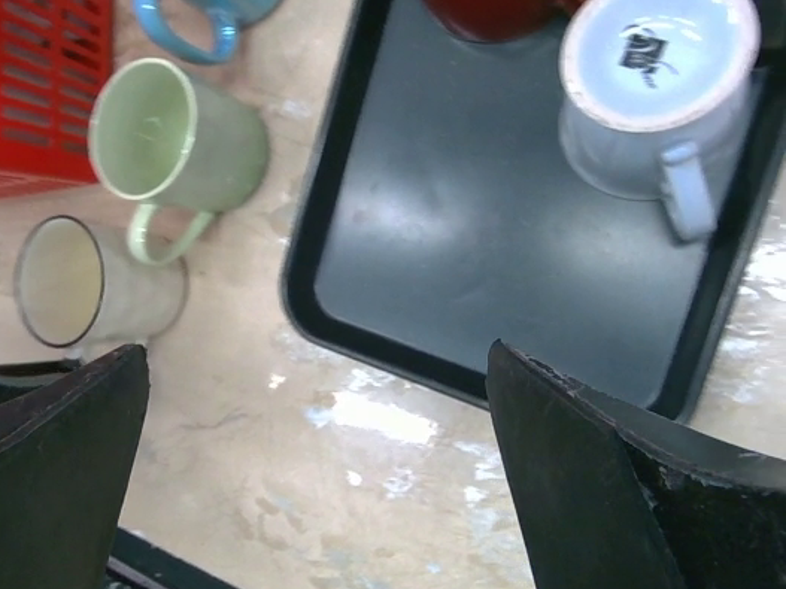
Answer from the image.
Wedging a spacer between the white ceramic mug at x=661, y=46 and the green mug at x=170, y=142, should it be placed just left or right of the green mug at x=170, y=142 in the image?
right
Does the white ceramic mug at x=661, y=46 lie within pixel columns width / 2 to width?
yes
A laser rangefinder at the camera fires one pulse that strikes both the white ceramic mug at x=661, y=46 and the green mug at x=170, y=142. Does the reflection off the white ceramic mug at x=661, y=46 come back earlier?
yes
